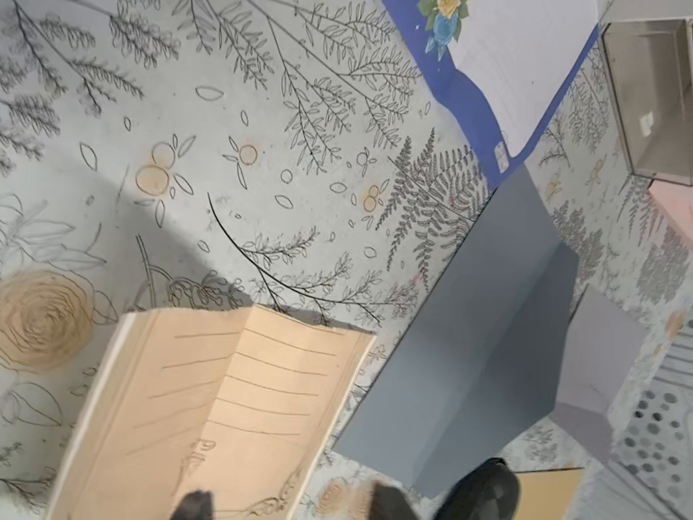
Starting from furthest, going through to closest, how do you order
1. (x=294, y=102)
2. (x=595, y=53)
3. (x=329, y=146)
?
(x=595, y=53) > (x=329, y=146) > (x=294, y=102)

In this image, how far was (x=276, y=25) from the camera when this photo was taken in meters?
0.183

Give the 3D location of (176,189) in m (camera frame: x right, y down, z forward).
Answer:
(-0.070, -0.027, 0.177)

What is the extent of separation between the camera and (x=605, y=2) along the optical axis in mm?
328

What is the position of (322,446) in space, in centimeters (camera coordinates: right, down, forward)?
(-1.7, 10.9, 28.7)

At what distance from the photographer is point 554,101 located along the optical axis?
12.69 inches

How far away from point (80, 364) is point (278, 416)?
113 millimetres

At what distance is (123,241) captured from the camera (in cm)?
16.9

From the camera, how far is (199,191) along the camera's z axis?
0.603 ft

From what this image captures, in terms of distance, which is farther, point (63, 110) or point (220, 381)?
point (220, 381)

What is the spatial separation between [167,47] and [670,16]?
0.995 ft

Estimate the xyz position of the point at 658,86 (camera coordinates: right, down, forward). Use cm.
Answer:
(21.0, -11.2, 34.4)

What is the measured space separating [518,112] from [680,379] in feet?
2.079

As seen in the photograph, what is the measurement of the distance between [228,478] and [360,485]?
0.384 ft

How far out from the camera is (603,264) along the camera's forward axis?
1.534 feet

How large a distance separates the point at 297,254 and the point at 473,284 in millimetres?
156

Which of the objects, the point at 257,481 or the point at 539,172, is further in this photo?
the point at 539,172

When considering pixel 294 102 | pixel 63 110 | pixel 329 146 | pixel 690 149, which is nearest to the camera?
pixel 63 110

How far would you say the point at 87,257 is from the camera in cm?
16.2

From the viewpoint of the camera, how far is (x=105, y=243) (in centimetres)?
16.5

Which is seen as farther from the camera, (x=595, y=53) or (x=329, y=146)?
(x=595, y=53)

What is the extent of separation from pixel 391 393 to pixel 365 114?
174 millimetres

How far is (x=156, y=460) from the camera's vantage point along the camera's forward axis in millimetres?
191
